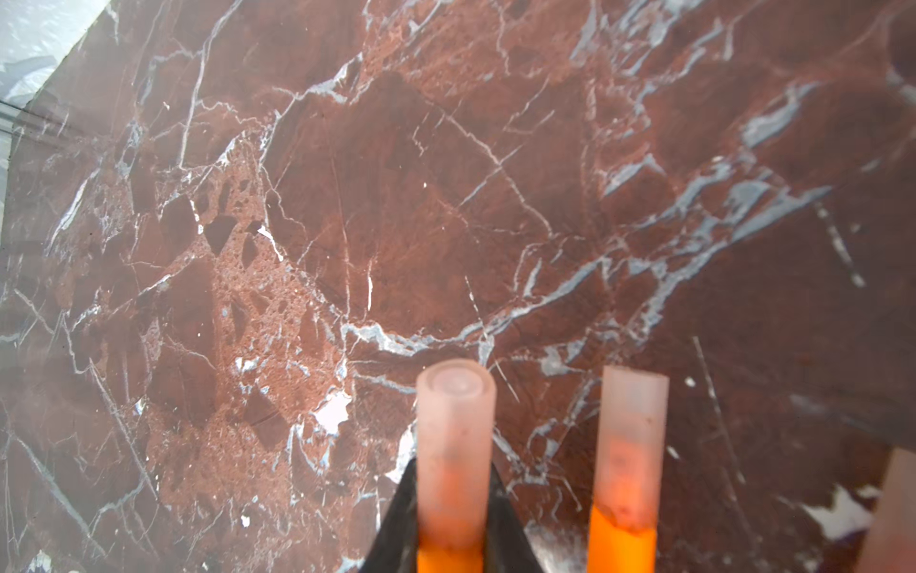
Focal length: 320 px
With respect to the fingers, the translucent pinkish pen cap seen at (634,392) is located on the right.
On the wrist cam picture, the translucent pinkish pen cap seen at (634,392) is away from where the fingers aim, vertically, by 0.028 m up.
